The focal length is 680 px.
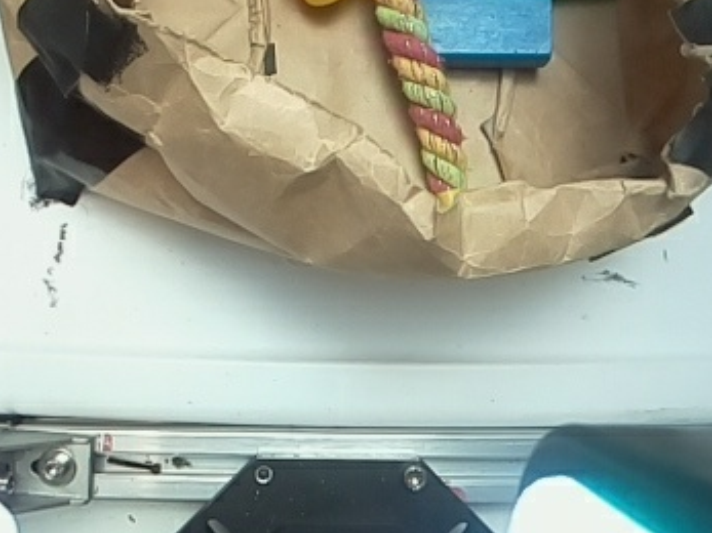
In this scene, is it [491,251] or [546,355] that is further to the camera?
[546,355]

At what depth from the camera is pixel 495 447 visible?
30.8cm

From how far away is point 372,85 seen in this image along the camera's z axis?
297 millimetres

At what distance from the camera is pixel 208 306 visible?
0.949 feet

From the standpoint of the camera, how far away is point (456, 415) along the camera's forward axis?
30.2cm

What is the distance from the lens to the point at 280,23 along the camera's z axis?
0.294 metres

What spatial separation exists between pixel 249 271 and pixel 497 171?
0.116 metres

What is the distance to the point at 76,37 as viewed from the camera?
18.6cm

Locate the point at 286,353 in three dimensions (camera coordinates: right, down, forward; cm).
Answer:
(-2.9, 3.8, 29.3)

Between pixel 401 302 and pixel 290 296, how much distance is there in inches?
1.89

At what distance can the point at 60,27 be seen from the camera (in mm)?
186

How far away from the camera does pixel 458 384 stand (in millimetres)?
303

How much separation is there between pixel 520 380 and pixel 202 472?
144 mm

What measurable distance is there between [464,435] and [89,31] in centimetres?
22.5

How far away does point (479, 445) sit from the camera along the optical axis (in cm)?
30.7

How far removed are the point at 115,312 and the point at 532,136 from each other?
0.197 meters

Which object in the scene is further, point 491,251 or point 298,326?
point 298,326

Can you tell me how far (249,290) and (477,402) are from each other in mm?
110

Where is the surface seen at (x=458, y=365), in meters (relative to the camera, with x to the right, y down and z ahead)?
(0.044, 0.043, 0.304)

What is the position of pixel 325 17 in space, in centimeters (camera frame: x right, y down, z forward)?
(-1.2, -11.0, 29.6)

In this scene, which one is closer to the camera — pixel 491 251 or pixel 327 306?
pixel 491 251
